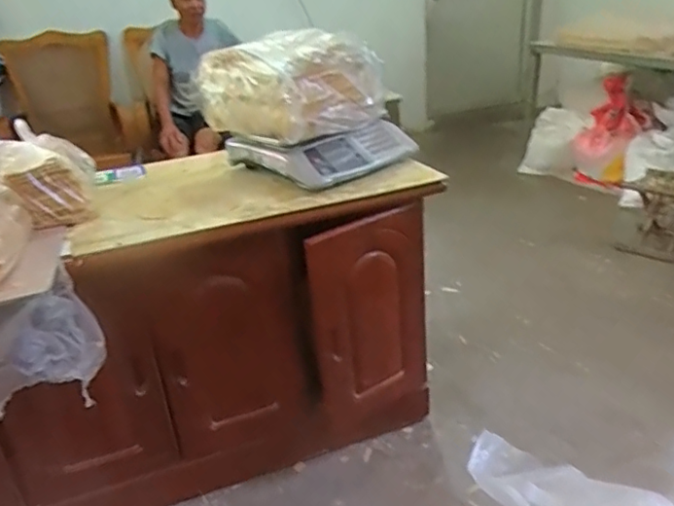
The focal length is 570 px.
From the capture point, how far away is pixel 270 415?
133.6 centimetres

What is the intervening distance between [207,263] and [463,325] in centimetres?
131.3

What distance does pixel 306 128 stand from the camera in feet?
3.844

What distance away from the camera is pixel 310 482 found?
4.485ft

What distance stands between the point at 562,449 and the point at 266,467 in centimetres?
83.1

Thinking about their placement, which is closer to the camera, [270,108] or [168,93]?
[270,108]

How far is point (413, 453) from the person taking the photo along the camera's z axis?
1.427m

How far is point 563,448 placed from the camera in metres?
1.605

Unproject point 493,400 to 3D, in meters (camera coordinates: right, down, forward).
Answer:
(0.430, 0.404, 1.571)

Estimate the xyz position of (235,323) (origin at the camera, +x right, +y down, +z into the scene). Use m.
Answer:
(-0.216, 0.151, 1.223)

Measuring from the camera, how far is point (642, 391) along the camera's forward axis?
156.0cm

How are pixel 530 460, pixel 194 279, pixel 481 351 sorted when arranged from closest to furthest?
pixel 530 460 → pixel 194 279 → pixel 481 351

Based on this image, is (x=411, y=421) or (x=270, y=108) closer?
(x=270, y=108)

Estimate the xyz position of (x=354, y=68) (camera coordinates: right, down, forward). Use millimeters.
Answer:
(37, -395, 1226)

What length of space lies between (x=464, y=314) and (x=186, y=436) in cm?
125.9

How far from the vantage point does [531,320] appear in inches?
79.61

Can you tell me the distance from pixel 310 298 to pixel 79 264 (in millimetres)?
464

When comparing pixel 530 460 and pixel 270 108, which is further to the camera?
pixel 270 108

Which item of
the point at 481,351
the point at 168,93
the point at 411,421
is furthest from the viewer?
the point at 168,93

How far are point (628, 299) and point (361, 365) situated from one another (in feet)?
3.595

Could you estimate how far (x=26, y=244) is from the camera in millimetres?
1007

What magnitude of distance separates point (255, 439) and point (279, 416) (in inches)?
3.06

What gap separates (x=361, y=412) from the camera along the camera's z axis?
4.646 ft
